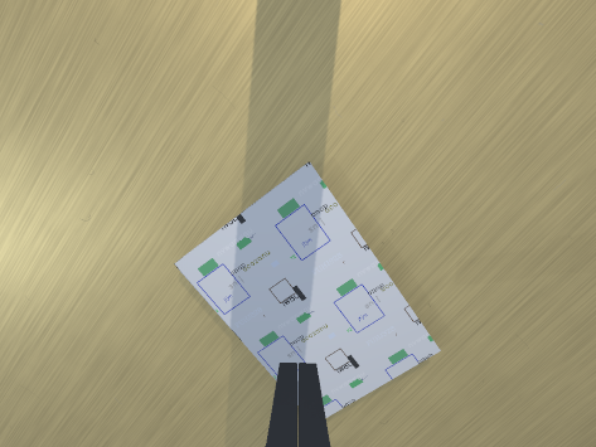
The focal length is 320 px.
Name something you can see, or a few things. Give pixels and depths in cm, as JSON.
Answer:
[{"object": "book", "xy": [309, 292], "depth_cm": 23.4}]

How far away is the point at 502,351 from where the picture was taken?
261 millimetres

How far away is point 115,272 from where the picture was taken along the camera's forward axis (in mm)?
244

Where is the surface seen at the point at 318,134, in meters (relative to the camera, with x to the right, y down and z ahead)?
(0.013, -0.061, 0.228)

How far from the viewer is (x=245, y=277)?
0.758ft

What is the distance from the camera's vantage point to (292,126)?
8.92 inches

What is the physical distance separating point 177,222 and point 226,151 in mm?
65

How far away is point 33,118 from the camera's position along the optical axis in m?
0.22

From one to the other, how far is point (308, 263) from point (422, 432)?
199 mm

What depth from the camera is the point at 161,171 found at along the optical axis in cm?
23.1

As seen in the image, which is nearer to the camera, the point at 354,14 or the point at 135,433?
the point at 354,14

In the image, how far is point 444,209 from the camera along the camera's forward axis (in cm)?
23.8

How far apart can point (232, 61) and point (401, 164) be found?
13.4cm

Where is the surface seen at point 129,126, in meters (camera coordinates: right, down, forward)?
(-0.118, -0.066, 0.225)

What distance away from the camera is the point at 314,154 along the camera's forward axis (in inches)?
9.06

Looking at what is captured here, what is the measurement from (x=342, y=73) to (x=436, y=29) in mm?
65
